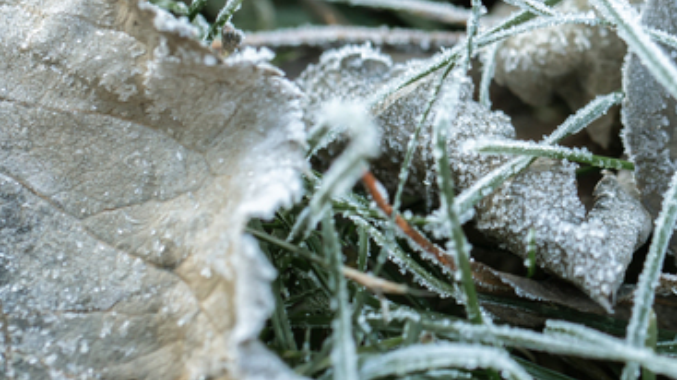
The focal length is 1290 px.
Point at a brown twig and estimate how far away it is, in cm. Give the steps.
Pixel: (428, 244)
Endpoints: (362, 181), (511, 296)
Size in pixels = √((511 − 362)² + (296 − 181)²) = 188 px
Real size ≈ 1.9 cm
Distance = focal length × real size ÷ size in pixels = 1290 × 1.9 ÷ 188 = 13.0 cm
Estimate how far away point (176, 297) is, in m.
0.12
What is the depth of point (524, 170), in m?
0.14
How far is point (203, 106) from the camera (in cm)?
12.5
